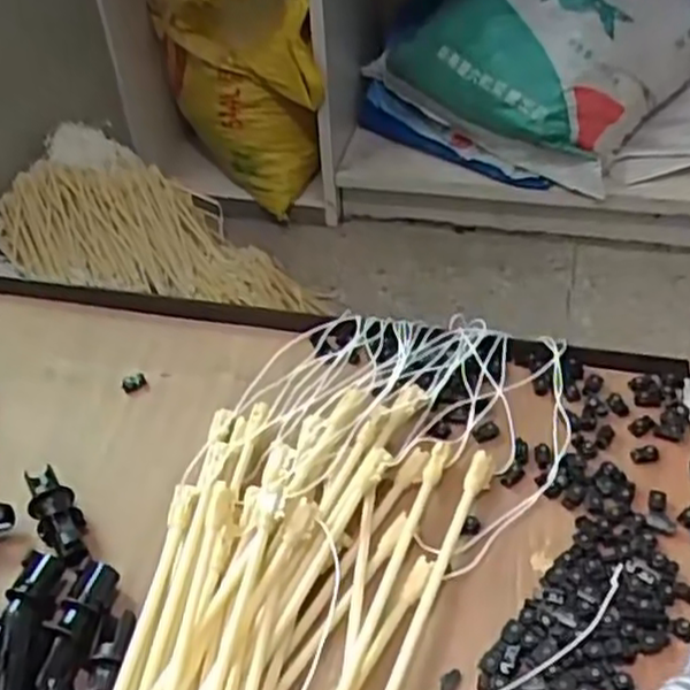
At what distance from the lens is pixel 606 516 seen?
43.9 cm

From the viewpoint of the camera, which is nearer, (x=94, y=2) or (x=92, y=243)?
(x=92, y=243)

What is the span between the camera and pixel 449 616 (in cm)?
40.9

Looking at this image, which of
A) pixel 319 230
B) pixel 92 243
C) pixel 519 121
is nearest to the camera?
pixel 92 243

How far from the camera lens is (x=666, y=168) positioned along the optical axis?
1531 millimetres

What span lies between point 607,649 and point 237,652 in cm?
17.4

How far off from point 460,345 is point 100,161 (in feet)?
3.211

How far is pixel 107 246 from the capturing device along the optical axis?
118.8 cm

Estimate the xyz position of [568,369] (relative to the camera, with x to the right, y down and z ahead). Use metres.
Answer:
(0.140, 0.015, 0.514)

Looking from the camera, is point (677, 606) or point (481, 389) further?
point (481, 389)

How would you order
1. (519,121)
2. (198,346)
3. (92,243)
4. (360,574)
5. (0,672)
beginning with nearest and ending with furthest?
(0,672)
(360,574)
(198,346)
(92,243)
(519,121)

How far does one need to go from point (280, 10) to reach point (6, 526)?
1.207 meters

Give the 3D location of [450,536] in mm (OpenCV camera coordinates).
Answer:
(56, 101, 434)

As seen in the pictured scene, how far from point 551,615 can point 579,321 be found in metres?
1.191

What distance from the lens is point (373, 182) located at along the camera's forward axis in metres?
1.630

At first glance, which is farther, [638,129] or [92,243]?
[638,129]

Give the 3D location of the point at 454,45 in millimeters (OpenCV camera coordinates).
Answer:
(196, -534, 1458)

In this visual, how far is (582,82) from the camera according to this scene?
1.429 meters

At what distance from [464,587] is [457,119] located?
1.297 metres

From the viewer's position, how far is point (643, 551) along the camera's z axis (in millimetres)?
424

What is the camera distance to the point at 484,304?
5.009 feet

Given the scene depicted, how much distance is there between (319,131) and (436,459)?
1.293 metres

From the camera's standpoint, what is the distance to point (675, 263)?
5.051 feet
